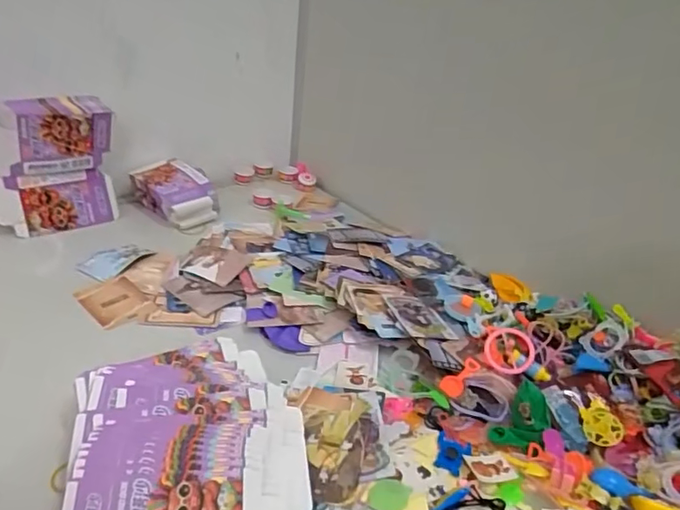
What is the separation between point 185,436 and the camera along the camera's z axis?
0.411 m

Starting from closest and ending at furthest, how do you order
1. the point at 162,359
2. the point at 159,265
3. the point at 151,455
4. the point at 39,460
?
the point at 151,455, the point at 162,359, the point at 39,460, the point at 159,265

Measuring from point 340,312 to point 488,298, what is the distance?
0.187 m

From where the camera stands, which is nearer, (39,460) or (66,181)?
(39,460)

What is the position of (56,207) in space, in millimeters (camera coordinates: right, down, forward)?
(-389, -65, 731)

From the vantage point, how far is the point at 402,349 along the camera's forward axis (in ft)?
1.918

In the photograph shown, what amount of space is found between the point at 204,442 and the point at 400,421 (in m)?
0.179

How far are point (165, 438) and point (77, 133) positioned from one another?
47.5 centimetres

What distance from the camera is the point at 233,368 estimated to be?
472mm

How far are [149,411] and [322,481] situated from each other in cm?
15.1

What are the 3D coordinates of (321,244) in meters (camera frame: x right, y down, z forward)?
(-0.025, -0.014, 0.734)

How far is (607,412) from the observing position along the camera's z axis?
1.622 ft

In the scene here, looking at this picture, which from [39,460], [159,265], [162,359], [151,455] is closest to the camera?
[151,455]

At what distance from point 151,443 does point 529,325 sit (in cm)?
40.1

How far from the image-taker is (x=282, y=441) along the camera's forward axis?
42.8 centimetres

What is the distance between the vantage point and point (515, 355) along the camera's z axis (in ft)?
1.815

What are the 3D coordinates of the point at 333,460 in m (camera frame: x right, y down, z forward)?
(-0.006, 0.175, 0.447)

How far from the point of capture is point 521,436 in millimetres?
485

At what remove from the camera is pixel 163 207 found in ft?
2.531

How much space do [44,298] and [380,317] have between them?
0.403 meters

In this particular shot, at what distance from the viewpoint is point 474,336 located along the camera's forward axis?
58.6 centimetres

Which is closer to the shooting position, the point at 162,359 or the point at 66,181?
the point at 162,359

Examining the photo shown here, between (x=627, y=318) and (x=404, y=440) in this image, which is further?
(x=627, y=318)
